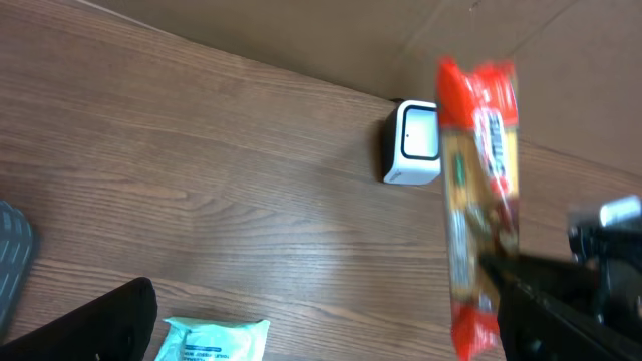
Q1. Need to know if the point at (x=359, y=150) is further from the camera than the snack packet near (x=479, y=201).
A1. yep

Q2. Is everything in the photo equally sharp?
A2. No, the packet on the right is blurry.

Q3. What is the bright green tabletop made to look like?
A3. It's brown, not green, and looks like wood.

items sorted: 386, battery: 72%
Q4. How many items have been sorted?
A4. 386 items

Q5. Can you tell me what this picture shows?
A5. A brown wood-grain surface with a small white and black box-shaped object near its back edge, a pale teal and white packet at the bottom, and a long red-ended packet by the dark gripper on the right.

